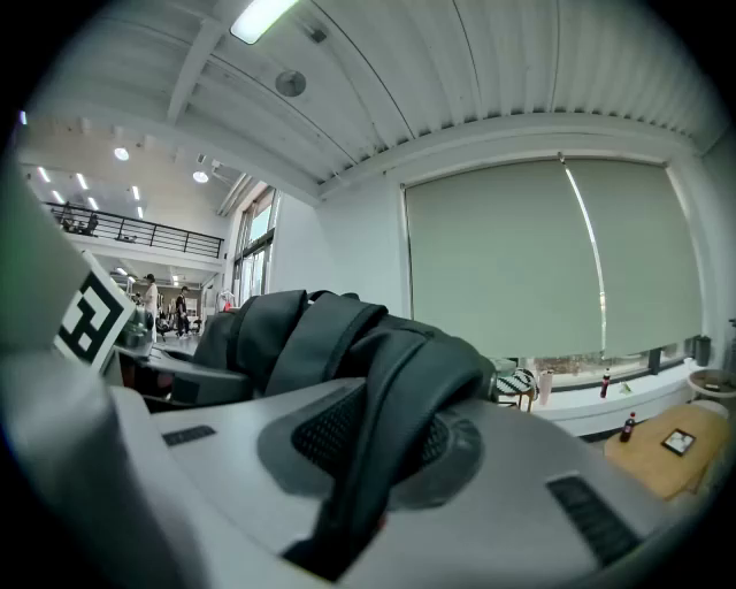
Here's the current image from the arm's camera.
Tell me the distance from the camera to point (297, 223). In feet, please. Answer in a sentence.
Answer:
Seen from the camera, point (297, 223) lies at a depth of 6 ft.
Find the distance between point (297, 223) and point (454, 261). In feet, please. Answer in a sentence.
Answer:
Measured point to point, point (297, 223) and point (454, 261) are 6 ft apart.
In terms of depth, which comes first from the camera: point (462, 244) or point (227, 264)? Answer in a sentence.
Answer:
In the comparison between point (462, 244) and point (227, 264), the closer to the camera is point (462, 244).
How far is point (227, 264) away from point (438, 307)? In feet, please. Tell me briefly.
Answer:
The distance separating point (227, 264) and point (438, 307) is roughly 13 ft.
Estimate the distance from the camera to point (444, 236). In feet, please. Answer in a sentence.
Answer:
From where the picture was taken, point (444, 236) is about 4 ft away.
distance point (505, 232) and point (462, 244)
In feet, please. Tell me briefly.
Answer:
The straight-line distance between point (505, 232) and point (462, 244) is 1 ft.
Where along the depth axis is point (505, 232), counting from the camera? In feet, please. Tell me briefly.
Answer:
Measured from the camera, point (505, 232) is 4 ft away.
